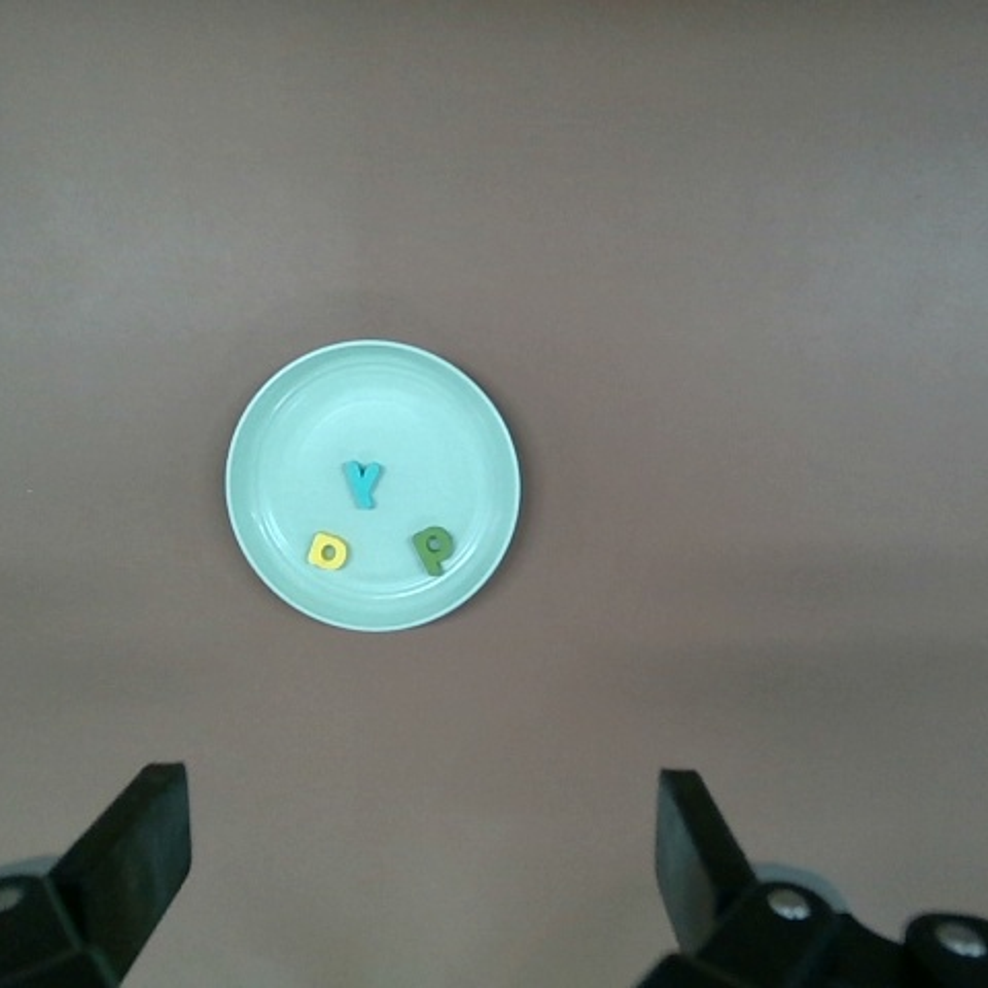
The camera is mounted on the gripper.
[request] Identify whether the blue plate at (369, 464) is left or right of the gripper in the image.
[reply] left
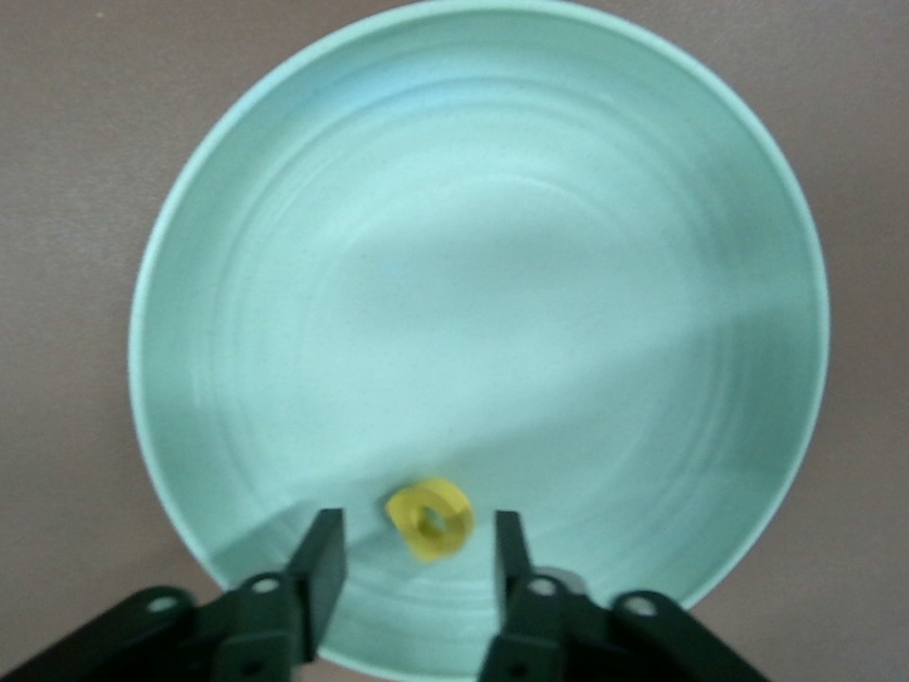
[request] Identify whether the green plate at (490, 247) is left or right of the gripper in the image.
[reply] right
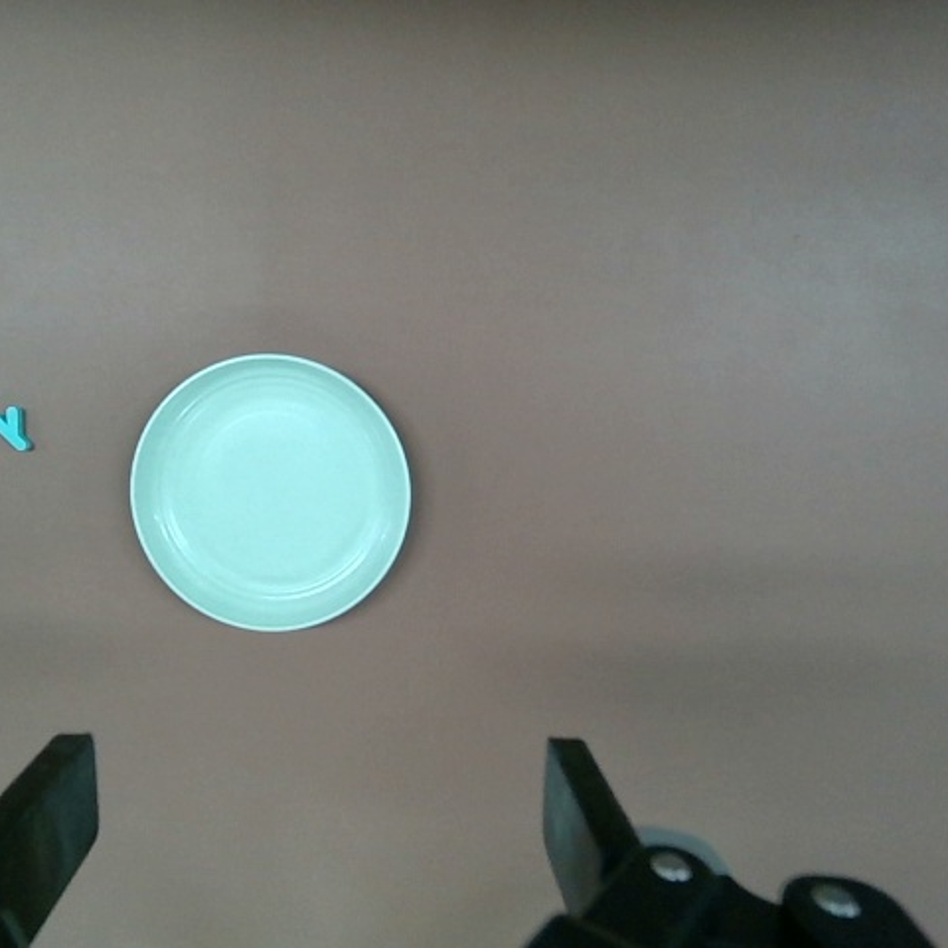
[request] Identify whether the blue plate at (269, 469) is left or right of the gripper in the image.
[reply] left
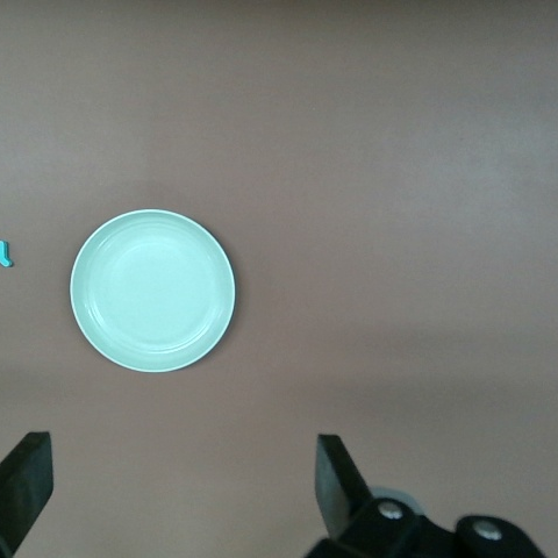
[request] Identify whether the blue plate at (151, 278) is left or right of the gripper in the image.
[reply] left
